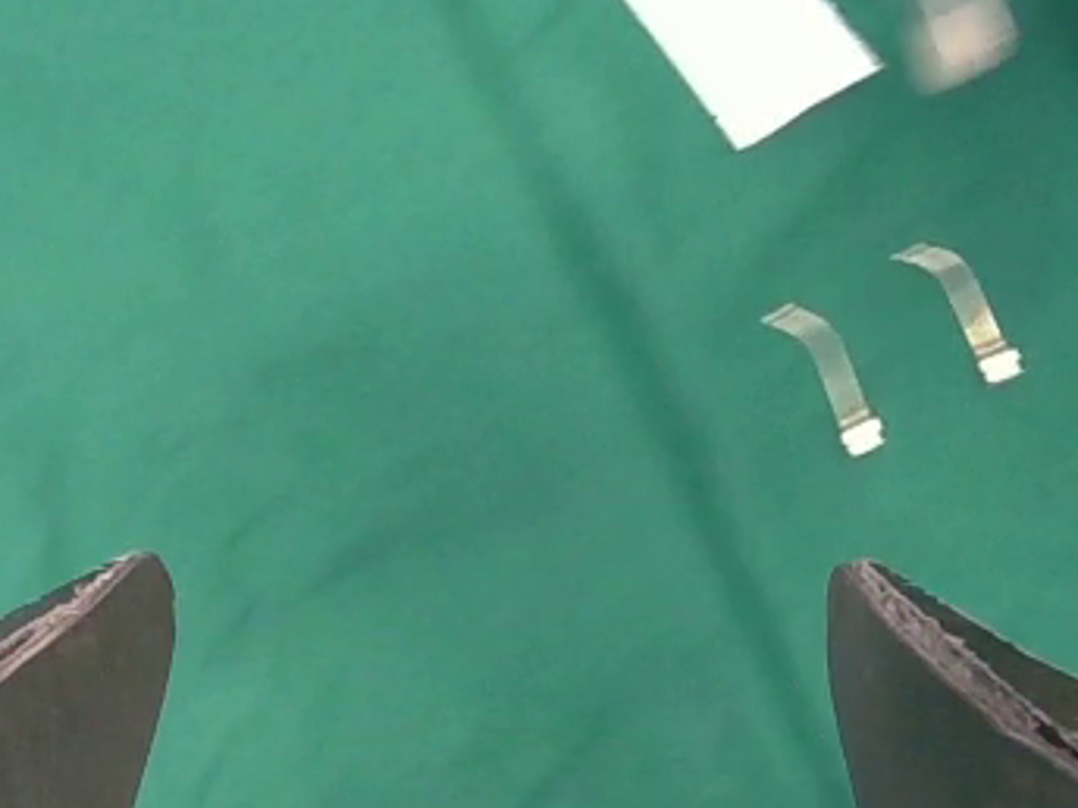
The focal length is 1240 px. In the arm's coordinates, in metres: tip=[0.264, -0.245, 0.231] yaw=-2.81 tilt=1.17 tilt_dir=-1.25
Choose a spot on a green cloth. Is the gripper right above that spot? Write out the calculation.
Green cloth: at (86, 155)
Spot straight below the gripper: (513, 712)
Error right in the picture ≈ -0.141 m
Error up in the picture ≈ 0.173 m
Picture right, in the arm's axes = (cos(yaw), sin(yaw)) = (cos(-2.81), sin(-2.81)) = (-0.946, -0.326)
Picture up, in the arm's axes = (-sin(yaw), cos(yaw)) = (0.326, -0.946)
Move = error right · picture right + error up · picture up = -0.141 · (-0.946, -0.326) + 0.173 · (0.326, -0.946) = (0.190, -0.118) m
New position = tip + move = (0.264, -0.245) + (0.190, -0.118) = (0.454, -0.363) m
Distance to move = √(0.190² + (-0.118)²) = 0.224 m
Lined up (within 0.02 m)? 0.224 ≥ 0.02, so no
